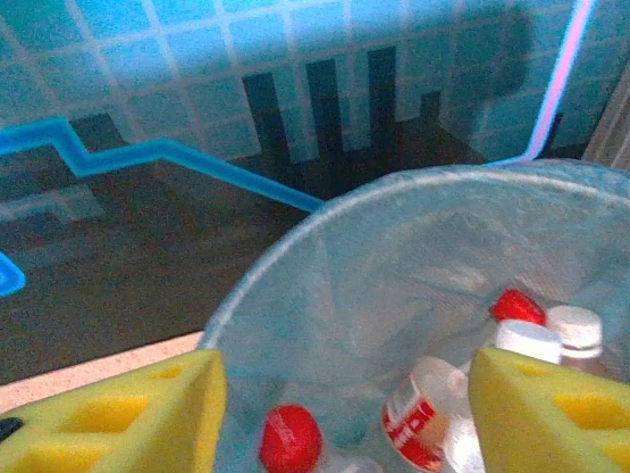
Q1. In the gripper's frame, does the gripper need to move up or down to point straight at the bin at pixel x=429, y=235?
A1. Go down.

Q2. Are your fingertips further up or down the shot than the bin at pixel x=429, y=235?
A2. In the shot, the fingertips appear further down.

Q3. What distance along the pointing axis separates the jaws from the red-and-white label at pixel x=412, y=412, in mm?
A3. Roughly 131 millimeters ahead of the tips.

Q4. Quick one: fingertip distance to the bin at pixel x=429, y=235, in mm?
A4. The gap is 180 millimeters.

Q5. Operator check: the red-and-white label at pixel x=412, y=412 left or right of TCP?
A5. For the red-and-white label at pixel x=412, y=412, it's right.

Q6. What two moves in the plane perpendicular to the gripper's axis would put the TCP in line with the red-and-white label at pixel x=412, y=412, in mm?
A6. Shift 45 millimeters right and 175 millimeters down.

